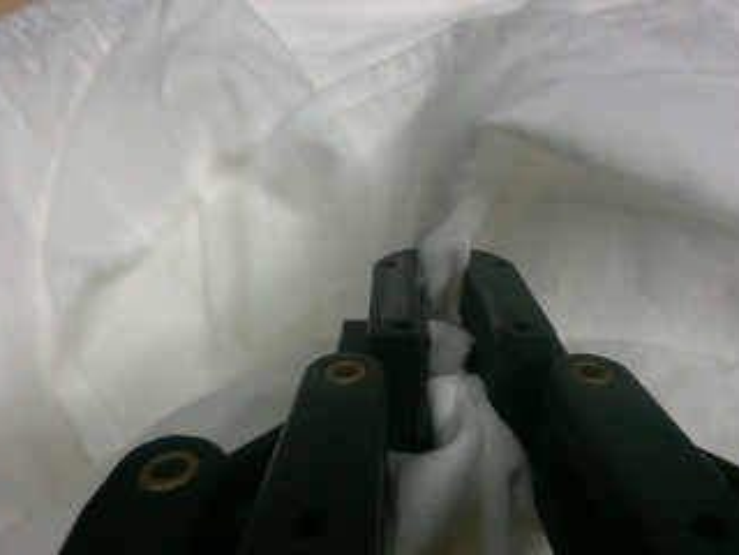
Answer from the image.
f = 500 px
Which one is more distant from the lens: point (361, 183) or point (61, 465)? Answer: point (361, 183)
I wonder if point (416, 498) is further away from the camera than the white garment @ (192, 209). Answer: no
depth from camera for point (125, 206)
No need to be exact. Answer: 0.17 meters
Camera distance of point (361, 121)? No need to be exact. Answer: 0.19 meters
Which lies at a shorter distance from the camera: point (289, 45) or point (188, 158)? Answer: point (188, 158)
